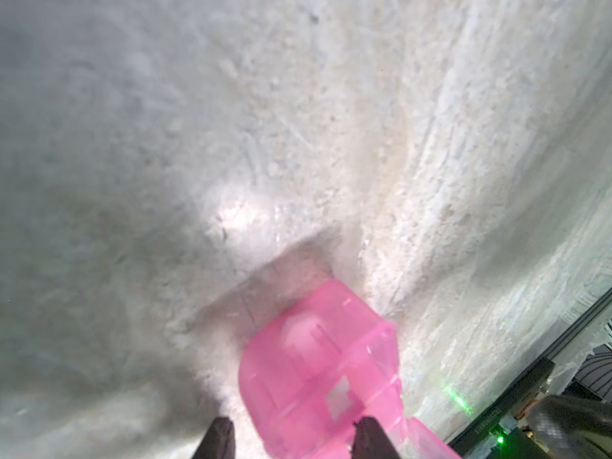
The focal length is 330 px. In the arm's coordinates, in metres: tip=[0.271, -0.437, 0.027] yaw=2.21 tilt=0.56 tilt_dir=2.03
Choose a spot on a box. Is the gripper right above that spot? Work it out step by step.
Box: pixel (316, 374)
Where the gripper would land: (292, 428)
Error right in the image ≈ 0.006 m
Error up in the image ≈ 0.021 m
Image right, in the arm's axes = (cos(yaw), sin(yaw)) = (cos(2.21), sin(2.21)) = (-0.597, 0.803)
Image up, in the arm's axes = (-sin(yaw), cos(yaw)) = (-0.803, -0.597)
Move = error right × image right + error up × image up = 0.006 × (-0.597, 0.803) + 0.021 × (-0.803, -0.597) = (-0.020, -0.008) m
Goal = tip + move = (0.271, -0.437) + (-0.020, -0.008) = (0.251, -0.445) m
Distance to move = √((-0.020)² + (-0.008)²) = 0.022 m
Lined up (within 0.02 m)? 0.022 ≥ 0.02, so no
